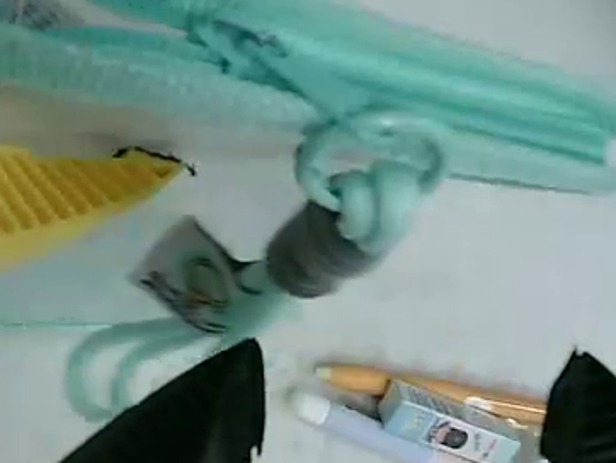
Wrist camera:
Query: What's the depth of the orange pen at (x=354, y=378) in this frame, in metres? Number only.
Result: 0.340
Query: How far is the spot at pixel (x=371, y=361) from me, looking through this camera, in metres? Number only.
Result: 0.350
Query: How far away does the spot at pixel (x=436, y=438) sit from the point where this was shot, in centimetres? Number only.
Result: 34.1
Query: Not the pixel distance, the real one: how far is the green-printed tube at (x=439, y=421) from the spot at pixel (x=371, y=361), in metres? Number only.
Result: 0.040
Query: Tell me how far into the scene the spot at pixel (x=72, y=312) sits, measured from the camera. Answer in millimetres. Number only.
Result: 321
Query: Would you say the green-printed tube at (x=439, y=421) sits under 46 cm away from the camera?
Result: Yes
